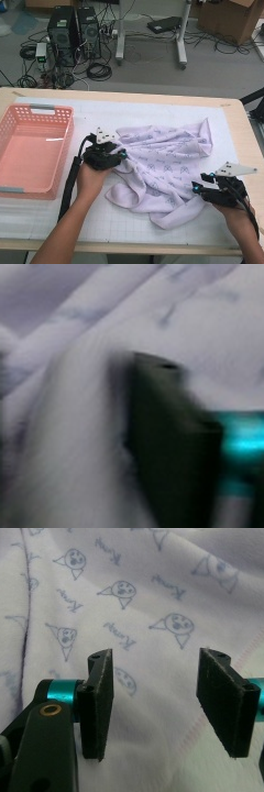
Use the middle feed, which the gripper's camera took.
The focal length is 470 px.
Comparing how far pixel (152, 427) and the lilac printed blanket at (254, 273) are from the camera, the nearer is pixel (152, 427).
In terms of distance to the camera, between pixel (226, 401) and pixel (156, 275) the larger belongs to pixel (156, 275).
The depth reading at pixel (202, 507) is 84mm.
